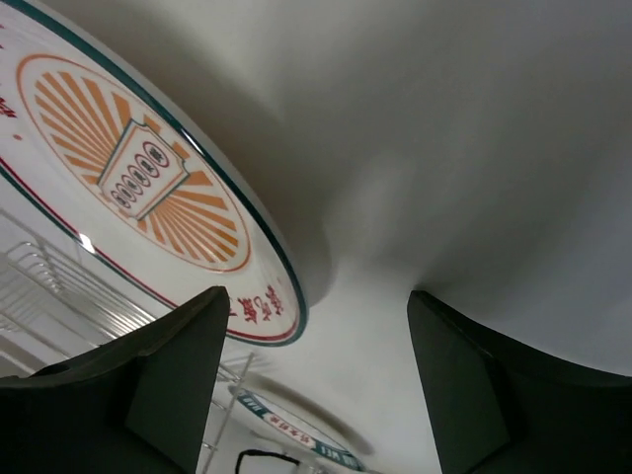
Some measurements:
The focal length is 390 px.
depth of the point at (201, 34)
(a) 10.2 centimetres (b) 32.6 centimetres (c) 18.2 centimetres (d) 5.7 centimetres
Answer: (a) 10.2 centimetres
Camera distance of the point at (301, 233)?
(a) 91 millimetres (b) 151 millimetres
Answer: (b) 151 millimetres
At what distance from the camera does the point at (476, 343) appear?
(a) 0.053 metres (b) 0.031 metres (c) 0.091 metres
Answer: (c) 0.091 metres
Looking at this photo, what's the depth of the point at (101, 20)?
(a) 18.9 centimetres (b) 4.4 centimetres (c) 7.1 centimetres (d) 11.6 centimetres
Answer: (d) 11.6 centimetres
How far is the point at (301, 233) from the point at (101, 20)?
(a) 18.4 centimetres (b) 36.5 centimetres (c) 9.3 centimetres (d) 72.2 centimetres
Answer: (c) 9.3 centimetres
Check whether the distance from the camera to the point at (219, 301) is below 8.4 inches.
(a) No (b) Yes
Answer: (b) Yes
